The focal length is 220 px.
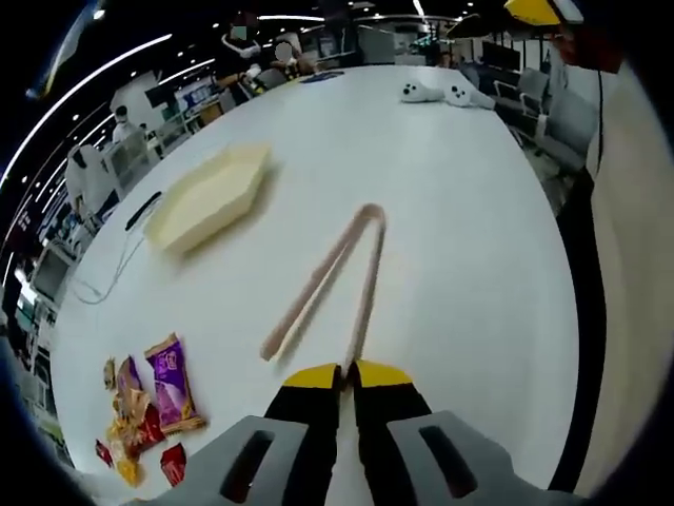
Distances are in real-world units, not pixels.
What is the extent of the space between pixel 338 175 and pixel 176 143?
9.516 ft

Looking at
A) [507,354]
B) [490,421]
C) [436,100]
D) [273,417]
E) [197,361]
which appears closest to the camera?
[273,417]

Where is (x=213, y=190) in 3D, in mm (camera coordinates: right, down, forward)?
(-194, -103, 287)

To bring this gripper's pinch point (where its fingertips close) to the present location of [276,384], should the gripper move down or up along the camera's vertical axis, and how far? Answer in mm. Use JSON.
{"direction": "down", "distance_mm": 29}

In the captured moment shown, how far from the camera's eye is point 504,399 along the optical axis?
0.284 feet

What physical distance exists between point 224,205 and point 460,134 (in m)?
0.345

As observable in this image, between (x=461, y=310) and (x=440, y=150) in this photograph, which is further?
(x=440, y=150)

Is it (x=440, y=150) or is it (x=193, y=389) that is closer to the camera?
(x=193, y=389)

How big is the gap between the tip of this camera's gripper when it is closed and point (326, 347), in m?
0.011

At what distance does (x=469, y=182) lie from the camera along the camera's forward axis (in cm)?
20.2

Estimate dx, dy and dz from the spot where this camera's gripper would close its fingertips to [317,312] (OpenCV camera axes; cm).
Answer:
(-1.4, -1.4, 2.3)

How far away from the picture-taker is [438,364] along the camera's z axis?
4.42 inches

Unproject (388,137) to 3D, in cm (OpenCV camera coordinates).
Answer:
(6.9, -17.8, 29.0)

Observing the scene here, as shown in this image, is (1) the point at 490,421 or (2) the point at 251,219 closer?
(1) the point at 490,421

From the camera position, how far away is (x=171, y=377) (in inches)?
4.38

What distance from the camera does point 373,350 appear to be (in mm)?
126

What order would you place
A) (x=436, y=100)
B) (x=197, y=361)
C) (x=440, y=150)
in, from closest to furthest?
(x=197, y=361) < (x=440, y=150) < (x=436, y=100)

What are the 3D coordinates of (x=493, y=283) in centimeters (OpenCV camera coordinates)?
(11.0, 1.8, 13.4)

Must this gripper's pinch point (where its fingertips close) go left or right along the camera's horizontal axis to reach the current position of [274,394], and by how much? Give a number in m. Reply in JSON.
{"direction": "left", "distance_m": 0.039}

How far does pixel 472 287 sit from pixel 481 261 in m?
0.025

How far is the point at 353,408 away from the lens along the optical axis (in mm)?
107

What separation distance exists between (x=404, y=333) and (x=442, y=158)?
218 mm

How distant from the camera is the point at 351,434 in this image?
96 millimetres

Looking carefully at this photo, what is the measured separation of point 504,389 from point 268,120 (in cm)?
66.5

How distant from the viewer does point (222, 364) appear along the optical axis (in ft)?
0.437

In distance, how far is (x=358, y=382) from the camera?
0.081 m

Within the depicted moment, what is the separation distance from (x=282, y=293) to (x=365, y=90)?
677 millimetres
